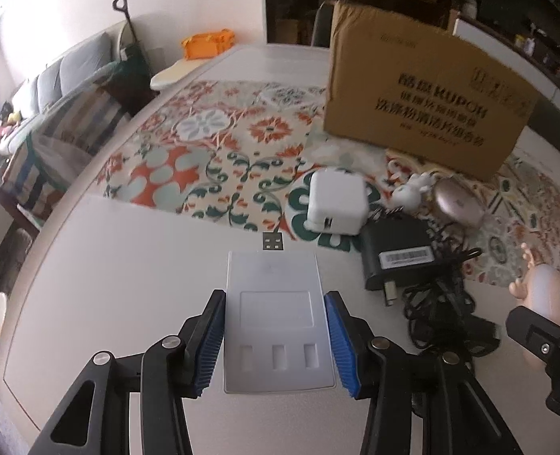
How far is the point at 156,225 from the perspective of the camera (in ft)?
0.658

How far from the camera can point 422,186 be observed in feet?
0.645

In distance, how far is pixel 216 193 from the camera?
220 millimetres

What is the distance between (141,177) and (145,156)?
0.122 feet

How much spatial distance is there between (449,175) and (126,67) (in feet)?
1.847

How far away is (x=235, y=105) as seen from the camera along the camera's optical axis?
31.7 centimetres

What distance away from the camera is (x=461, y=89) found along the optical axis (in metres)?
0.160

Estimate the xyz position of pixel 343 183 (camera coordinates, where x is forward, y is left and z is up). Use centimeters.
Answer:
(18.2, -4.9, 3.4)

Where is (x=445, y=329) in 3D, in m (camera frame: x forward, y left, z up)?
(0.120, -0.105, -0.064)

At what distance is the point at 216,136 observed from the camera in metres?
0.272

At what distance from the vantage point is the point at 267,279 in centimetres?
12.0

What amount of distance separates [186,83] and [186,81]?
0.014 m

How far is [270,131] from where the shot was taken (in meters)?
0.274

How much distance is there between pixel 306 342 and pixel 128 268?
159 millimetres

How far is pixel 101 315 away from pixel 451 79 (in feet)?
1.222

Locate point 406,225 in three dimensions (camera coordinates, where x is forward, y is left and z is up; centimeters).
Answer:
(16.0, -9.1, 0.2)

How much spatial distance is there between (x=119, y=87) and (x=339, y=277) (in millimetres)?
488

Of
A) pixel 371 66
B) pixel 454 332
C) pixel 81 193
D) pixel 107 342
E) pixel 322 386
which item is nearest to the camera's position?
pixel 322 386

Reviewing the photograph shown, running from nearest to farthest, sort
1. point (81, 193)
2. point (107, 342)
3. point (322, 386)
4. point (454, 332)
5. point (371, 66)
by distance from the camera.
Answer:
point (322, 386) < point (454, 332) < point (107, 342) < point (371, 66) < point (81, 193)

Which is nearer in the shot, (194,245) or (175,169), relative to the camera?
(194,245)

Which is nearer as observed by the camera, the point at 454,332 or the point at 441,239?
the point at 454,332

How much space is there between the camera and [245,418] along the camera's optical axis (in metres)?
0.119
